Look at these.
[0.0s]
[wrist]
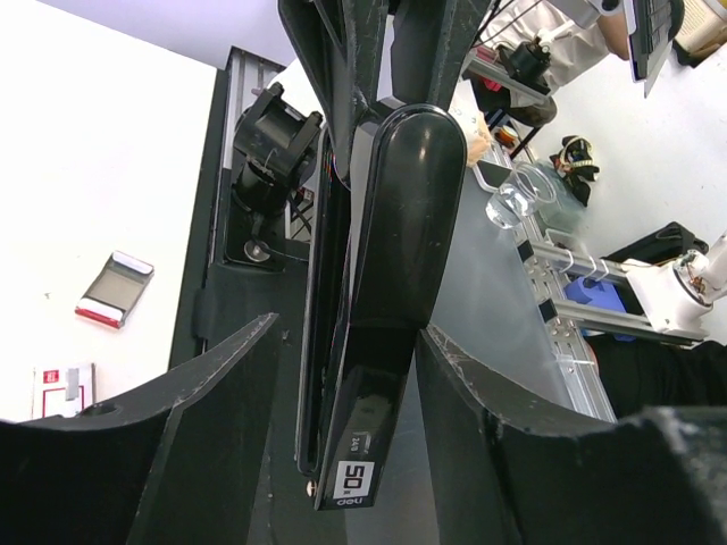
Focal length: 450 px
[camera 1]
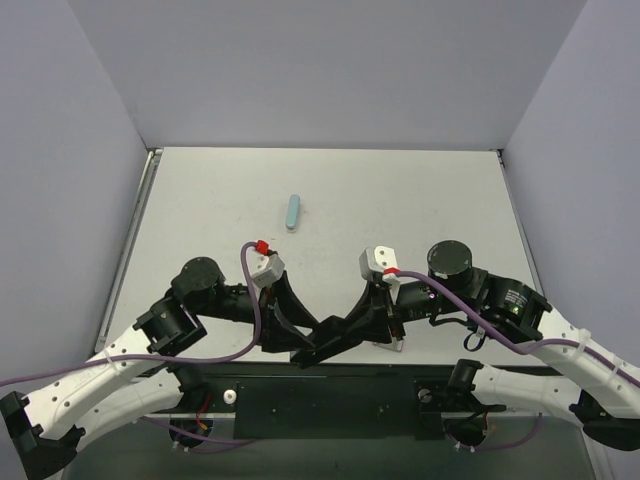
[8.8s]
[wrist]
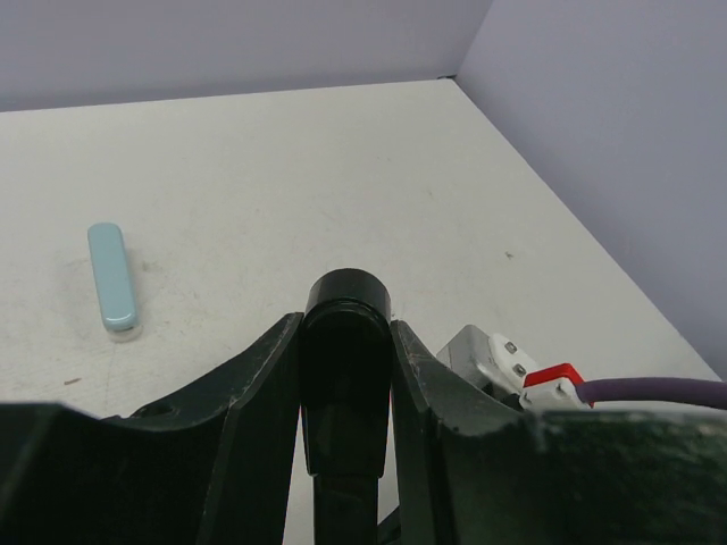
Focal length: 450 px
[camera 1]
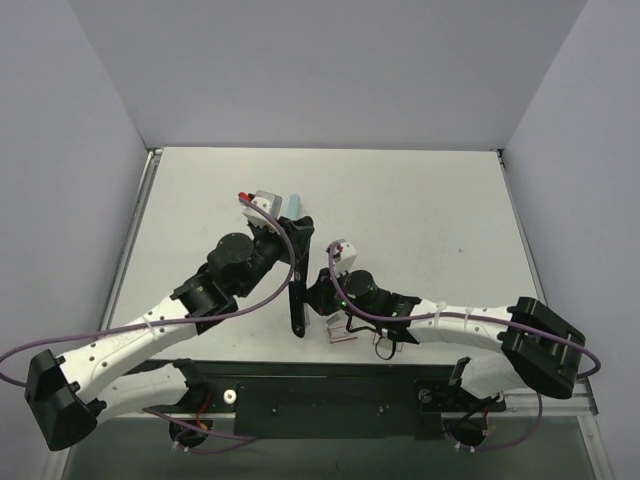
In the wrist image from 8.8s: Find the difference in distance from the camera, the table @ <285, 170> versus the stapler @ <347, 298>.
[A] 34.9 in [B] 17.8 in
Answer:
[B] 17.8 in
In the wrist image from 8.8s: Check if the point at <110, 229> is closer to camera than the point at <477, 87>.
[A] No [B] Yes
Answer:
[B] Yes
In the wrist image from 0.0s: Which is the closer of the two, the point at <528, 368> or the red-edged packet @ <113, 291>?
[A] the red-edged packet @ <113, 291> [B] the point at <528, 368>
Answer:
[A] the red-edged packet @ <113, 291>
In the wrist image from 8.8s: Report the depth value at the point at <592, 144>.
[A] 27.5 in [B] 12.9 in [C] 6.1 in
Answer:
[A] 27.5 in
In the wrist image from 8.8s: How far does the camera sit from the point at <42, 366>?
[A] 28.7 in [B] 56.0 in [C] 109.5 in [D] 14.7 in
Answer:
[D] 14.7 in
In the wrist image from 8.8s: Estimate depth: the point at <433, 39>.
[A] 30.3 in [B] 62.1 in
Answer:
[A] 30.3 in
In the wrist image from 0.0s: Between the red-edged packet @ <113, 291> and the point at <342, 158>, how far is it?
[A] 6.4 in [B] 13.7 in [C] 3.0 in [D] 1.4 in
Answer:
[B] 13.7 in
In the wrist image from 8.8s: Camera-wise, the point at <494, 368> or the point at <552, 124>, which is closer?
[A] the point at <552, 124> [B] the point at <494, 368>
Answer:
[B] the point at <494, 368>
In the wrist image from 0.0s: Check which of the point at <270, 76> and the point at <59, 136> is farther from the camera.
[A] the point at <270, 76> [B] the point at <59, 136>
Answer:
[A] the point at <270, 76>
